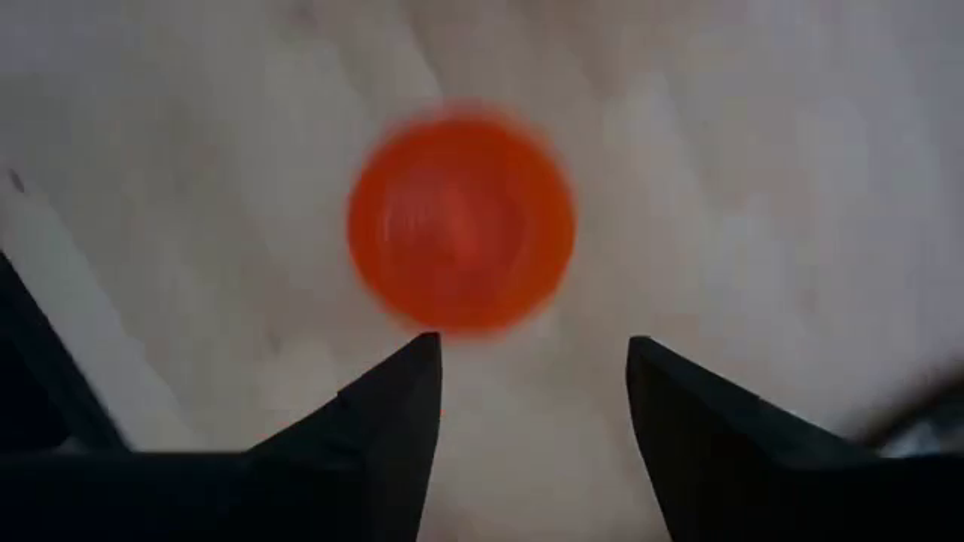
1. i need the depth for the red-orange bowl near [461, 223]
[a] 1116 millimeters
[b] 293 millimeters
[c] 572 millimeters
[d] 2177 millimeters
b
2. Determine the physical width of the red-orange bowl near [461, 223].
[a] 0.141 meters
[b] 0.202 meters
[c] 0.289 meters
a
